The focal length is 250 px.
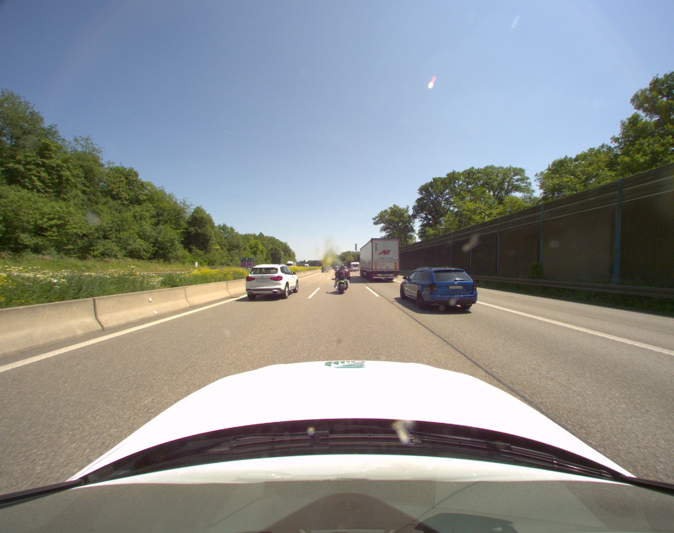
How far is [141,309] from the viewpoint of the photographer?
756 cm

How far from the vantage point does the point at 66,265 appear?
89.2ft

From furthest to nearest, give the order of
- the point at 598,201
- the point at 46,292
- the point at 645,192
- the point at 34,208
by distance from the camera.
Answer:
1. the point at 34,208
2. the point at 598,201
3. the point at 645,192
4. the point at 46,292

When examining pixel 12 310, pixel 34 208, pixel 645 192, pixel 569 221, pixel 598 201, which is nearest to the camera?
pixel 12 310

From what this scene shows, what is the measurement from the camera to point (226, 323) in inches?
277

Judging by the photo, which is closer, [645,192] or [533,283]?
[645,192]

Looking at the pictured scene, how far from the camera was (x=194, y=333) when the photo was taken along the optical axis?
234 inches

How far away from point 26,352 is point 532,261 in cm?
2052

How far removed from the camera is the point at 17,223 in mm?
24689

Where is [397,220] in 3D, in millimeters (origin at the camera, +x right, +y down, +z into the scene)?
(16223, -12608, 72659)

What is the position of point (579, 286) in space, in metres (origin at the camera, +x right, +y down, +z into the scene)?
(10.23, 0.90, 10.85)

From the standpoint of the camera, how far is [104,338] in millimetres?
5573

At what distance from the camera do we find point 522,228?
16.2 m

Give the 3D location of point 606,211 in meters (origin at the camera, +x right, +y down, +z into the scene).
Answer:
(11.67, -2.33, 11.11)

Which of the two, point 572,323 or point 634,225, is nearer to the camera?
point 572,323

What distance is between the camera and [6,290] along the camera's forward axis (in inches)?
195

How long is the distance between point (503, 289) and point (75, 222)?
44.6m

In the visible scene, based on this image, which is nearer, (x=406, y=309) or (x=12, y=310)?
(x=12, y=310)

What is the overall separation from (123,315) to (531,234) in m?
19.9

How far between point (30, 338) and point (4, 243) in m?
33.3

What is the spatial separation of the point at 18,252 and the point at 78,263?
457 centimetres

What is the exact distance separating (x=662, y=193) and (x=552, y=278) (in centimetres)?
573

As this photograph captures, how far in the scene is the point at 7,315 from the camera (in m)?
4.60
